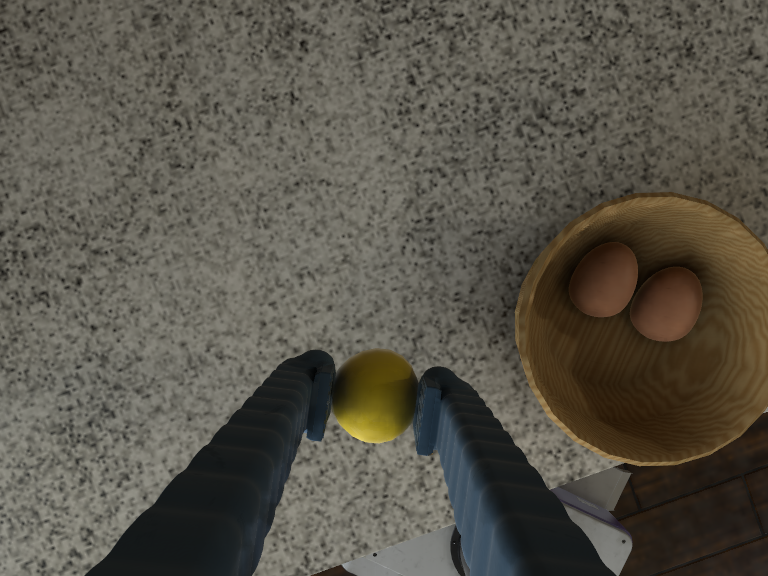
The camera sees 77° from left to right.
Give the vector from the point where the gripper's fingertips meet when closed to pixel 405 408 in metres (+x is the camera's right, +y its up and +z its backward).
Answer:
(0.019, -0.003, 0.009)

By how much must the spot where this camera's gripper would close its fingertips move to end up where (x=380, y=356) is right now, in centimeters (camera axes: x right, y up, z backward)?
(0.4, 2.6, 0.1)

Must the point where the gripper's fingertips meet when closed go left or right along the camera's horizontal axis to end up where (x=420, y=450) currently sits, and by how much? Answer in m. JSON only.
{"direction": "right", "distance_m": 0.026}

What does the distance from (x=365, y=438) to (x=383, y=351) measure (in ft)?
0.174

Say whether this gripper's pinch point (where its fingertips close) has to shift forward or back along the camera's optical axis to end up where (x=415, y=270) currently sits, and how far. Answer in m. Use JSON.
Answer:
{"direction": "forward", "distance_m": 0.089}

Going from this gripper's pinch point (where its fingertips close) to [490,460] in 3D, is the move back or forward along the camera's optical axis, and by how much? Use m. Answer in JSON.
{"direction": "back", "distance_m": 0.132}

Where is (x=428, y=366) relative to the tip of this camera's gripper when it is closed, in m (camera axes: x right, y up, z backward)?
(0.041, 0.005, -0.091)

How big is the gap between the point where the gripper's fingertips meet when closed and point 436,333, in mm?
107

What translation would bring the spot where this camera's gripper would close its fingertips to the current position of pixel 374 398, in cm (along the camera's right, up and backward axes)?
(0.0, 0.4, 1.5)

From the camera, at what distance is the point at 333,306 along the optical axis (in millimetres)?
385

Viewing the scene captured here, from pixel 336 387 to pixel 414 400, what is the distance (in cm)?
4.7

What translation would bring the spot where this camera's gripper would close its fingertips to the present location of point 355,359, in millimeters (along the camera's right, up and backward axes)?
(-12, 24, -2)

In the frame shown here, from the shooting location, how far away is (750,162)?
1.262 feet

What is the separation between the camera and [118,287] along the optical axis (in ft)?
1.258

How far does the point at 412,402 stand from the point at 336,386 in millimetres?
47

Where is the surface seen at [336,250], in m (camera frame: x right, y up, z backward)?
(-0.038, 0.030, -0.384)

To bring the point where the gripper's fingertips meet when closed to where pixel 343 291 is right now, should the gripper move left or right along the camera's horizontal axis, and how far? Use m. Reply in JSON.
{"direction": "left", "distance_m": 0.026}

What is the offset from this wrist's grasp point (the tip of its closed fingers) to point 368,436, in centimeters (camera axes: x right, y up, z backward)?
(-0.3, -2.0, 0.8)

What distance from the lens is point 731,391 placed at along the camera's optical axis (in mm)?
337

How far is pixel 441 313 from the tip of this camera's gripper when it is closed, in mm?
114
